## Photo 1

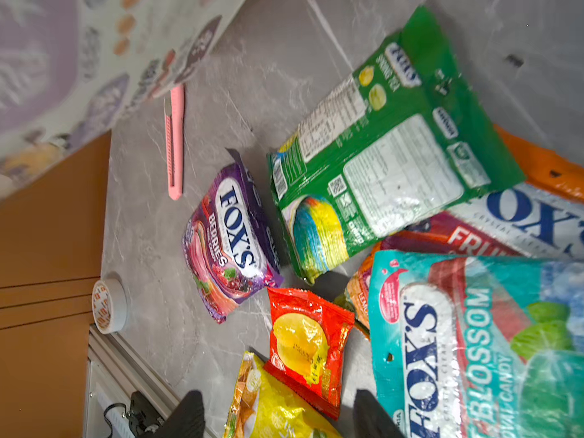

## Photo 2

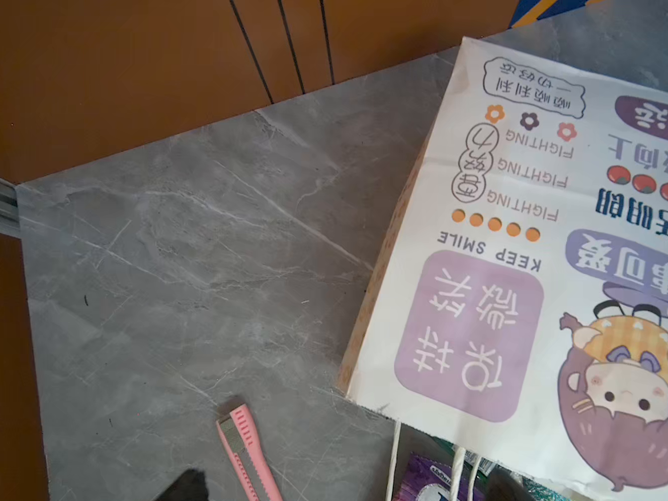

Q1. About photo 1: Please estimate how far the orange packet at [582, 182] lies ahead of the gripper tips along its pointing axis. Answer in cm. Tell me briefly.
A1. Close to 8.4cm.

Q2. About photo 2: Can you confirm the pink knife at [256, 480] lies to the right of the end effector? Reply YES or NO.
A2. NO

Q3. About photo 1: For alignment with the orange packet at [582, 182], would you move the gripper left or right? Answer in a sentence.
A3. The answer is right.

